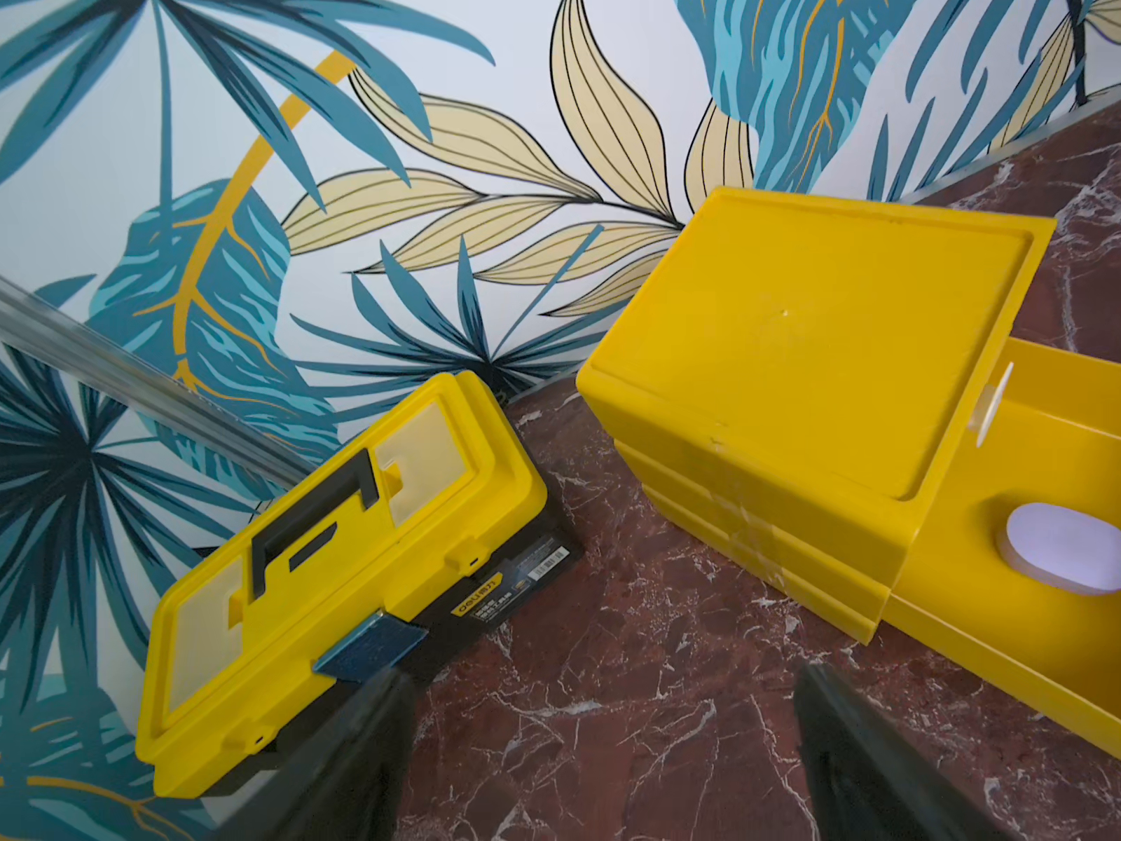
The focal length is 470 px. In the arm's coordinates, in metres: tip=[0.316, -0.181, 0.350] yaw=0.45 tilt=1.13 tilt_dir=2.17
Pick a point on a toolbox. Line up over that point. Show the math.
Toolbox: at (418, 538)
Spot straight below the gripper: (744, 761)
Offset right in the image ≈ -0.200 m
Offset up in the image ≈ 0.126 m
Image right, in the arm's axes = (cos(yaw), sin(yaw)) = (cos(0.45), sin(0.45)) = (0.900, 0.435)
Image up, in the arm's axes = (-sin(yaw), cos(yaw)) = (-0.435, 0.900)
Move = offset right * image right + offset up * image up = -0.200 * (0.900, 0.435) + 0.126 * (-0.435, 0.900) = (-0.235, 0.026) m
Goal = tip + move = (0.316, -0.181) + (-0.235, 0.026) = (0.081, -0.155) m
Length of the move = sqrt((-0.235)^2 + 0.026^2) = 0.236 m
Lined up before moving (within 0.02 m)? 0.236 >= 0.02, so no
